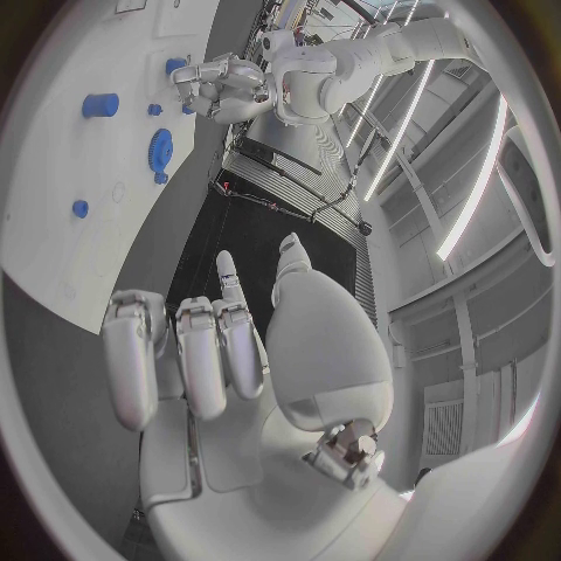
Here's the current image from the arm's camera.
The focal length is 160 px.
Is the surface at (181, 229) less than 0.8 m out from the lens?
yes
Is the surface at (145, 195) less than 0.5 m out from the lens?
yes
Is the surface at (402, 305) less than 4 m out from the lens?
yes
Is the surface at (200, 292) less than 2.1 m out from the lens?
yes
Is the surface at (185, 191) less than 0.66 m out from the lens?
yes
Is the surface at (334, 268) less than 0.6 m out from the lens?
no
